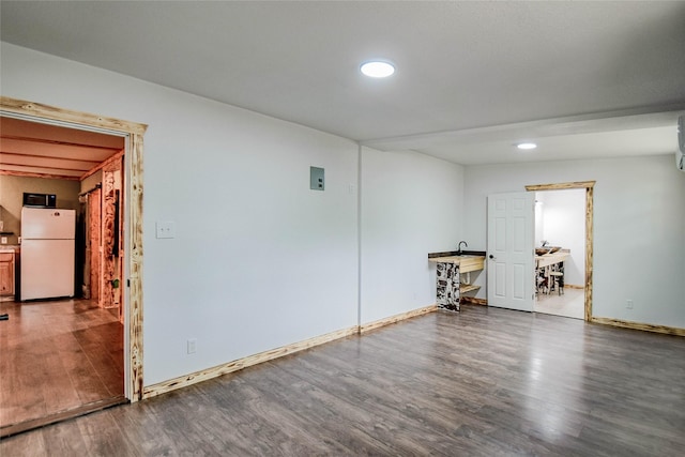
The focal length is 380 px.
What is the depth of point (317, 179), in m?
4.281
